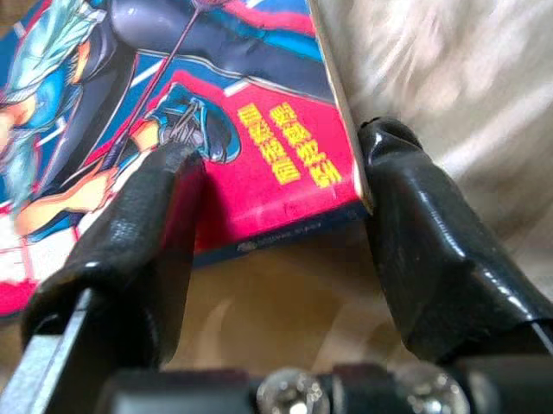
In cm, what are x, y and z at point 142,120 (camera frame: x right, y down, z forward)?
(-4.7, -3.0, 12.3)

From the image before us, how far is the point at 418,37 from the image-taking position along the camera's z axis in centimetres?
9.5

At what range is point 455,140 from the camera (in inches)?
3.38

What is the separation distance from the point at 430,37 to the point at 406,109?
22mm

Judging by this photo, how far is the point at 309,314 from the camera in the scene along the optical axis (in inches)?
3.96

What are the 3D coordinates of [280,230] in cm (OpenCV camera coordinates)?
(0.2, 0.7, 8.6)

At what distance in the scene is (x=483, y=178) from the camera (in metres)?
0.08

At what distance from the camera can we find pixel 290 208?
0.08 meters

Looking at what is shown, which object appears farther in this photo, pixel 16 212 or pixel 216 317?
pixel 16 212

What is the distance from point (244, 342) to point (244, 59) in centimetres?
8.8

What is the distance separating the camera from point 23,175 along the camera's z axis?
151mm

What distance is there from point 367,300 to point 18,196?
14.8 centimetres

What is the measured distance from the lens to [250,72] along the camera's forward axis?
104 millimetres

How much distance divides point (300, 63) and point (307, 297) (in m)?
0.07

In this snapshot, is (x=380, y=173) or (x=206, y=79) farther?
(x=206, y=79)

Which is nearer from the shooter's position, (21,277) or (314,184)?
(314,184)

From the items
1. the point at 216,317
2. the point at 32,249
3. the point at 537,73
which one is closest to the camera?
the point at 537,73

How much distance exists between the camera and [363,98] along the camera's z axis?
0.316ft

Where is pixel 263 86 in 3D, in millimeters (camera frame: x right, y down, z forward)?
(-3, -34, 100)

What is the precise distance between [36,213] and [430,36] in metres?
0.15

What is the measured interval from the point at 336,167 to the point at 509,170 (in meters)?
0.04

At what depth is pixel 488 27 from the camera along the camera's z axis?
0.09 m

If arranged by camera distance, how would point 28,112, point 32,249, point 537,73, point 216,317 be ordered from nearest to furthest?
1. point 537,73
2. point 216,317
3. point 32,249
4. point 28,112
